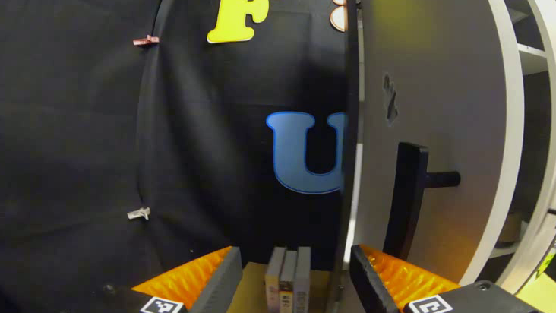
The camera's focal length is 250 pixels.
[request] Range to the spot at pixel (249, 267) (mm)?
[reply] roughly 889 millimetres
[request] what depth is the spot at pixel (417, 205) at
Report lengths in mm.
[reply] roughly 135 millimetres
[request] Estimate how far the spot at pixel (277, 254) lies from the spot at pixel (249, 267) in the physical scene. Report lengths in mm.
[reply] roughly 309 millimetres
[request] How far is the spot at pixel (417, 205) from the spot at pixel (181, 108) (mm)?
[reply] roughly 868 millimetres
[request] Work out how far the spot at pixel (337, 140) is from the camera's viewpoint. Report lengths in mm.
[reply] roughly 869 millimetres
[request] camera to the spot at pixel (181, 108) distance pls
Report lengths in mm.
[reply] roughly 840 millimetres
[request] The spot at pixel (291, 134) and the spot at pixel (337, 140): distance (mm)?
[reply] roughly 173 millimetres
